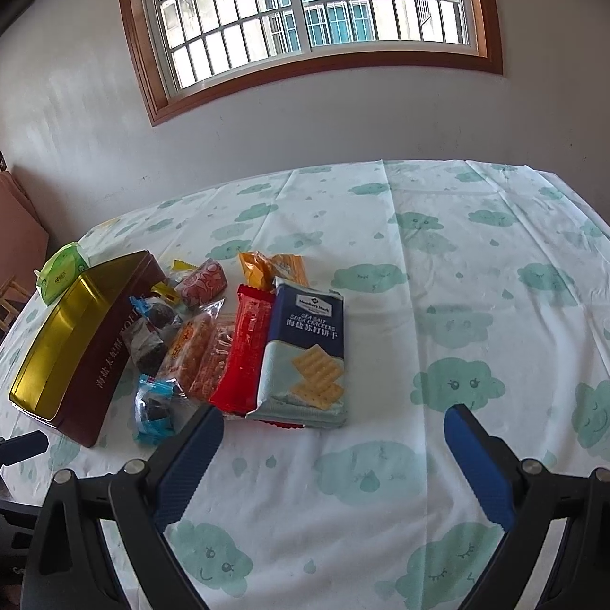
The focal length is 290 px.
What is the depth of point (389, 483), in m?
0.151
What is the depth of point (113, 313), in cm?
23.5
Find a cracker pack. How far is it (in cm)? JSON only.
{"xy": [302, 378], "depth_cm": 17.9}
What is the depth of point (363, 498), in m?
0.147
